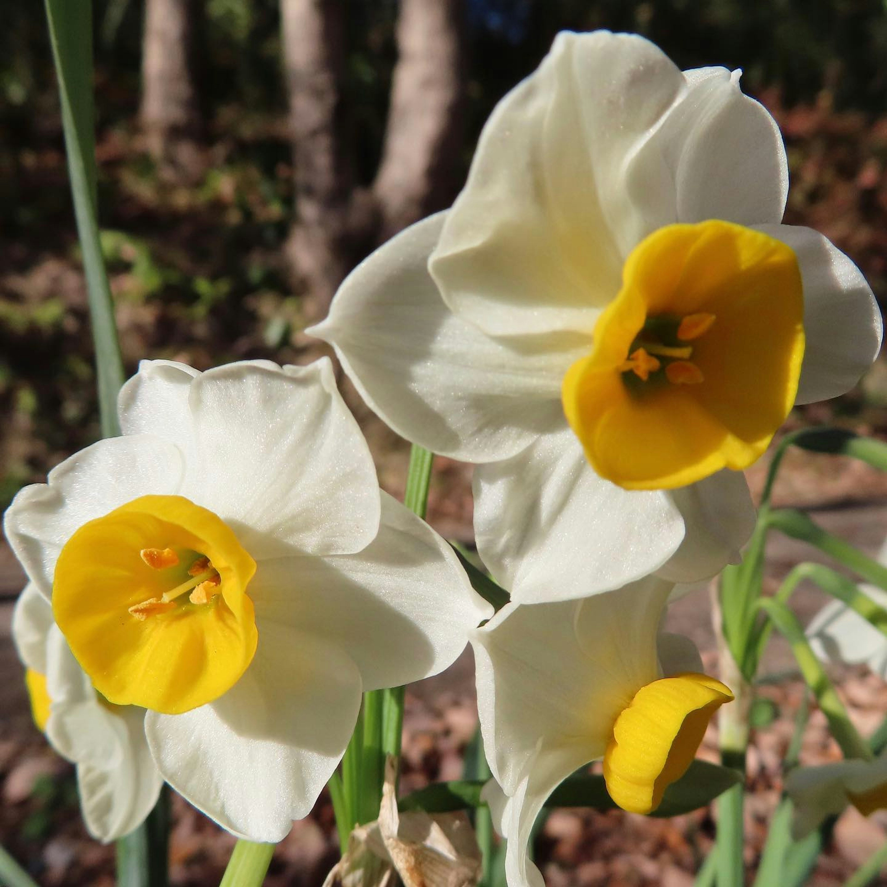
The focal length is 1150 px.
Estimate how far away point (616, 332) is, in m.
0.063
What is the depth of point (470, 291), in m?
0.063
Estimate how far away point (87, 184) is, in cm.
8.1
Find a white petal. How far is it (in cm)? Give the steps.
Pixel: (555, 188)
Edges: (489, 332), (624, 36)
Apparent size = √((624 − 489)² + (332 − 36)²) = 325 px
Physical size ≈ 1.8 cm
Distance from the camera = focal length × physical size ÷ apparent size = 1150 × 1.8 ÷ 325 = 6.4 cm
